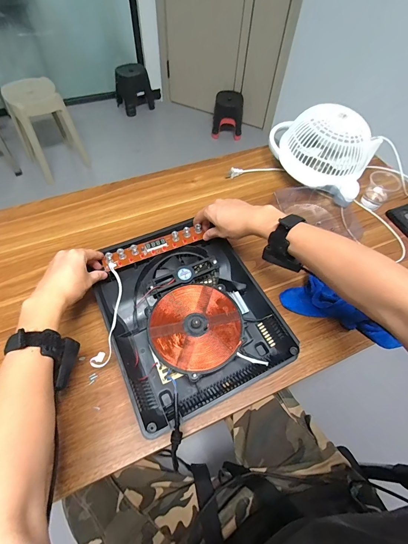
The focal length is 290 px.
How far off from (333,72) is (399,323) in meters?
1.422

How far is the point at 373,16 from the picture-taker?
3.349 feet

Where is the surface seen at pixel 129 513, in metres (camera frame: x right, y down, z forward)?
(-0.129, 0.418, 0.503)

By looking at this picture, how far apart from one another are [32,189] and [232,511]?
6.705ft

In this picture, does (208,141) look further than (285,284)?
Yes

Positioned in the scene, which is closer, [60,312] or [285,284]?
[60,312]

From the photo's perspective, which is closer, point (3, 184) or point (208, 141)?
point (3, 184)

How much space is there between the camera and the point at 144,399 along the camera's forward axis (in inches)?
17.85

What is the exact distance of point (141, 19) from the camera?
7.097ft

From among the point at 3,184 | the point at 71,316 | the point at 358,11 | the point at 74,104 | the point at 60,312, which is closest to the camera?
the point at 60,312

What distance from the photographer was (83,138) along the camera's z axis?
236.9 centimetres

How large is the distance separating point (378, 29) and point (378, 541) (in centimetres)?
138.9

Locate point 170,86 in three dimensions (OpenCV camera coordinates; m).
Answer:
(-0.283, -1.550, 2.425)

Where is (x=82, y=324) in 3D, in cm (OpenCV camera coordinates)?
(-22.5, 9.8, 53.8)

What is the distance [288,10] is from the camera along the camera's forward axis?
1842 mm

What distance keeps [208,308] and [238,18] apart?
90.82 inches

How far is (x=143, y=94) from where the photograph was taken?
7.600 ft

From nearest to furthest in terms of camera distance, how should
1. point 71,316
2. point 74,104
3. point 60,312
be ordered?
point 60,312
point 71,316
point 74,104

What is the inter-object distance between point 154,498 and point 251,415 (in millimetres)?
236

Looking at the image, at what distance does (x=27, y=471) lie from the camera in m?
0.268

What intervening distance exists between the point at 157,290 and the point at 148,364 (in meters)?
0.128

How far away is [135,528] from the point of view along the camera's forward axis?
19.50 inches

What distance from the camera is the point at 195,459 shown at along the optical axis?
105.0 centimetres
